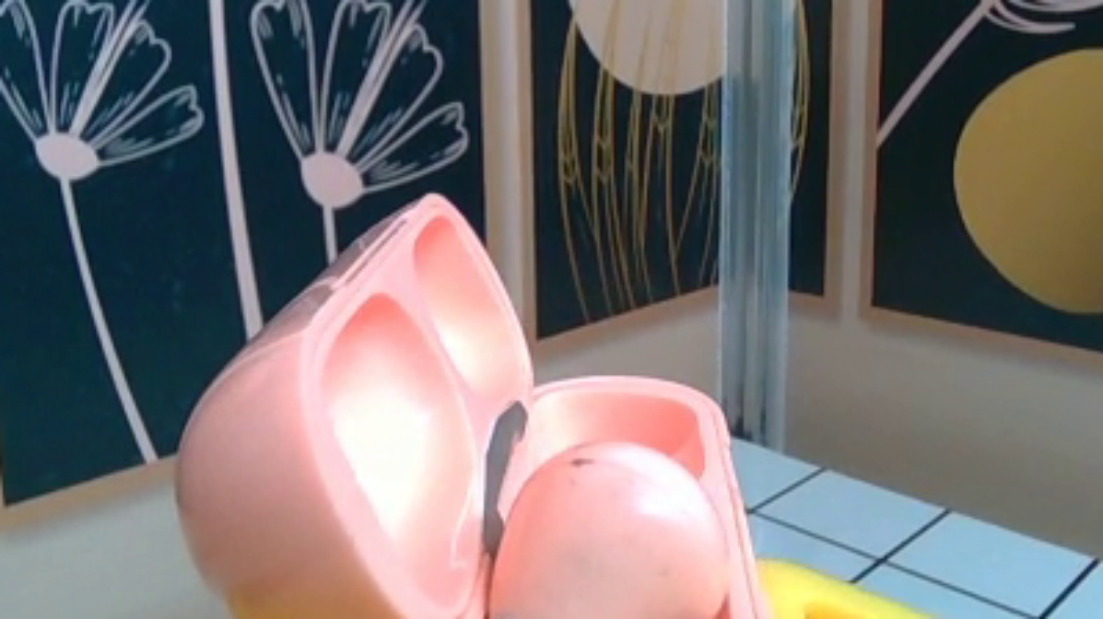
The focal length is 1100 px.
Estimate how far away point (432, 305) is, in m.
0.097
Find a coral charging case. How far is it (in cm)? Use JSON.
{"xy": [338, 476], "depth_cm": 6.1}
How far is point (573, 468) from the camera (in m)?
0.072
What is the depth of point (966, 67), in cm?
77.9
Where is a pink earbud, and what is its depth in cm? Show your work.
Pixel: (609, 581)
Endpoints: (493, 580), (725, 580)
Size in pixels = 725 - 493 = 232 px
Actual size ≈ 1.5 cm
Depth = focal length · actual size / size in pixels = 1100 · 1.5 / 232 = 7.1 cm
